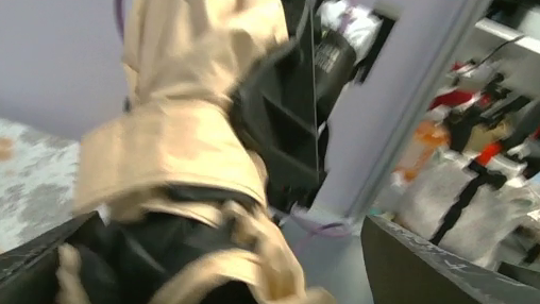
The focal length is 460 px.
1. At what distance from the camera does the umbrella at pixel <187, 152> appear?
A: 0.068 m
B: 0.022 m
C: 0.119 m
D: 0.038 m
C: 0.119 m
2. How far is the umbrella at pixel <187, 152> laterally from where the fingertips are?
0.010 m to the left
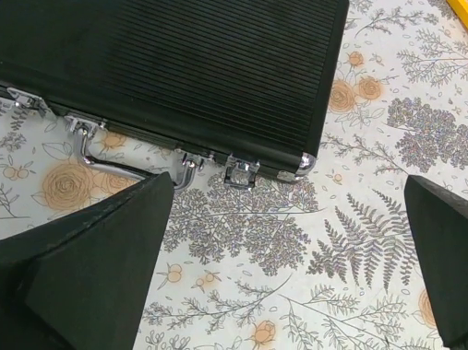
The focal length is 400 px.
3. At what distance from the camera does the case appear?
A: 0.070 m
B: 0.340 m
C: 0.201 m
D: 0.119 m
B: 0.340 m
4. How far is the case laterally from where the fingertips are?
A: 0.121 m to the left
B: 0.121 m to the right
A: 0.121 m to the left
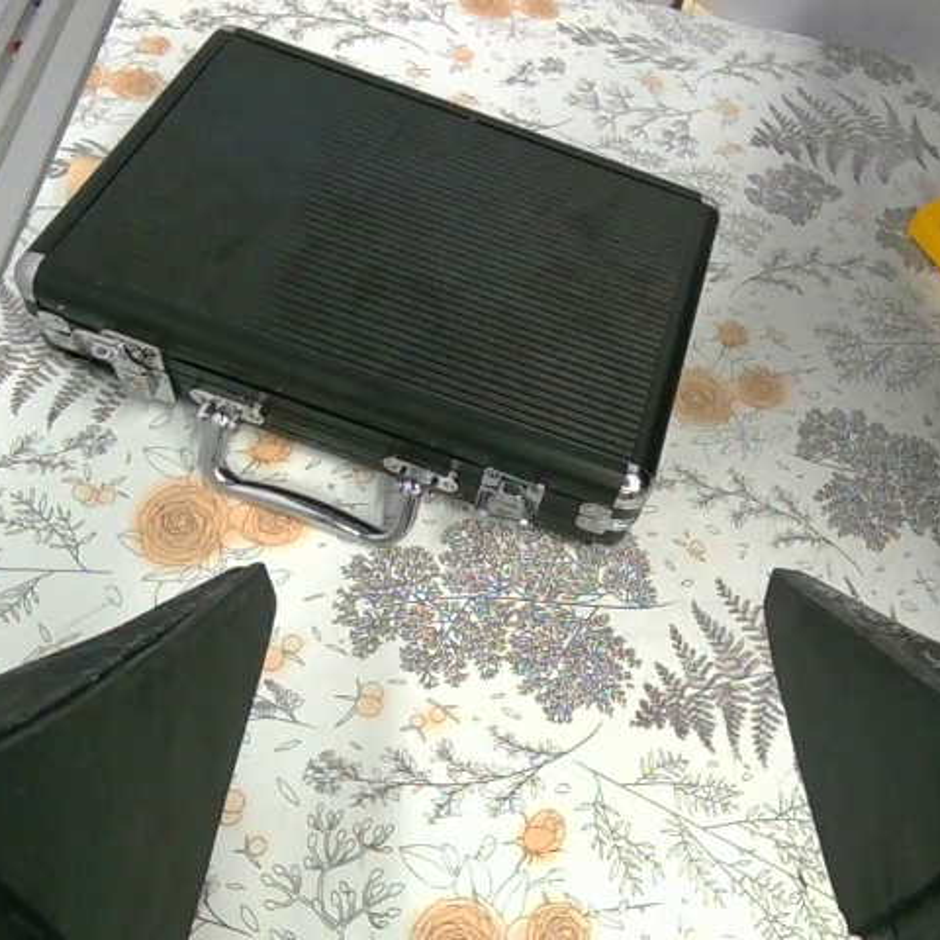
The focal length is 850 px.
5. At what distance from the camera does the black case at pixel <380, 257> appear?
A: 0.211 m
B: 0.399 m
B: 0.399 m
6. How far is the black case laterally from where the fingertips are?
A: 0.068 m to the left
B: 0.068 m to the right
A: 0.068 m to the left
